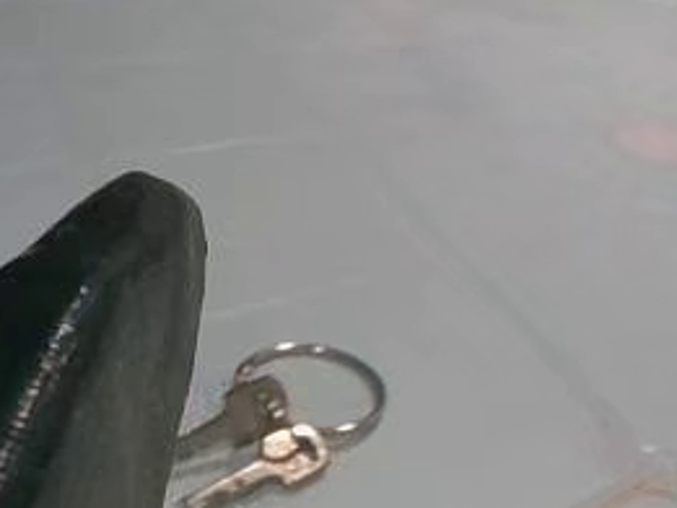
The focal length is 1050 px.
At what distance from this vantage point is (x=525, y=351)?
346 millimetres

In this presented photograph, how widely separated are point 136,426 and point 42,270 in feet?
0.045

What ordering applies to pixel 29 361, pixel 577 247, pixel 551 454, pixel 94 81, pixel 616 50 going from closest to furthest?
pixel 29 361 < pixel 551 454 < pixel 577 247 < pixel 94 81 < pixel 616 50

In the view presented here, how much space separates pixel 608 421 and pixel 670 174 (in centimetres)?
21.9

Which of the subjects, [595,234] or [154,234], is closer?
[154,234]

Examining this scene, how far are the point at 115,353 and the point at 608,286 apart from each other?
1.115 feet

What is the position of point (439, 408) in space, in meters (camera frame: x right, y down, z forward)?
(0.030, 0.045, 0.312)

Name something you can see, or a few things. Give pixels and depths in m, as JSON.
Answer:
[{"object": "keys", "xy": [273, 444], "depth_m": 0.285}]

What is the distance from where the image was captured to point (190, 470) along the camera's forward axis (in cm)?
27.5

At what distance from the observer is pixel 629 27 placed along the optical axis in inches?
31.02

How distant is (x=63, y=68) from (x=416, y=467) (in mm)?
309

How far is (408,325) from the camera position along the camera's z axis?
35.0 centimetres

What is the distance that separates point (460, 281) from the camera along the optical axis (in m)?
0.380

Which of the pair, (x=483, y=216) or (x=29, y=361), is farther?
(x=483, y=216)

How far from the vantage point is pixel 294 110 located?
1.661 ft

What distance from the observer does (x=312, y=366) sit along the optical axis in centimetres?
32.1

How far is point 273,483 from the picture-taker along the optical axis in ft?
0.898

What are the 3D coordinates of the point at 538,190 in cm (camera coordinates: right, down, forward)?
(8.9, -2.8, 46.2)
